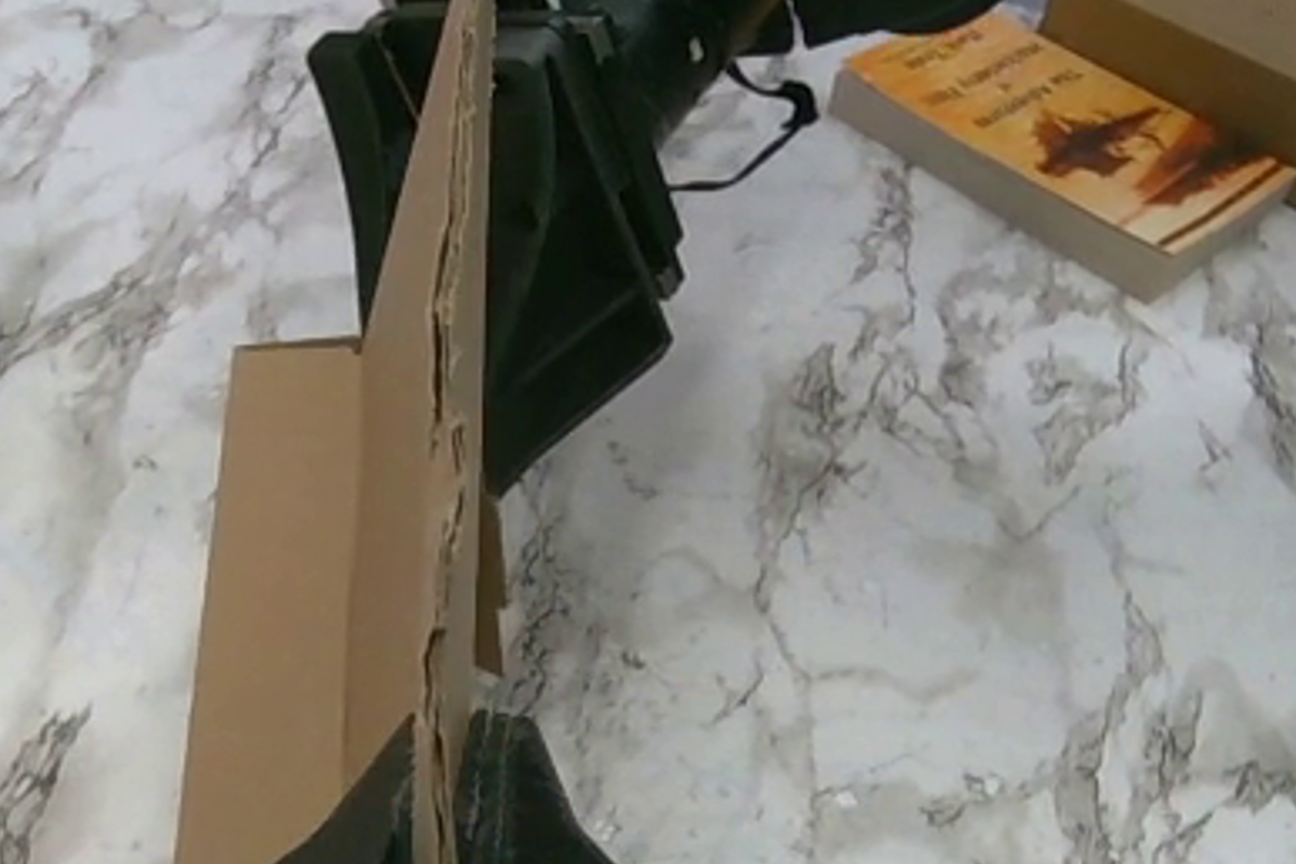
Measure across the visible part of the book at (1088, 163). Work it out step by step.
Real size ≈ 18.0 cm
Endpoints: (876, 47), (1226, 238)
Apparent size = √((1226 - 876)² + (238 - 47)²) = 399 px
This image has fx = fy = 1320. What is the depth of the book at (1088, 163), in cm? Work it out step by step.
Depth = focal length · real size / apparent size = 1320 · 18.0 / 399 = 59.5 cm
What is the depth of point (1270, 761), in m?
0.405
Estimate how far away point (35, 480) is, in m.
0.461
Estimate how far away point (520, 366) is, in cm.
35.0
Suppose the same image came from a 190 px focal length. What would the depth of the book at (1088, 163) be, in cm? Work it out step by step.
Depth = focal length · real size / apparent size = 190 · 18.0 / 399 = 8.6 cm
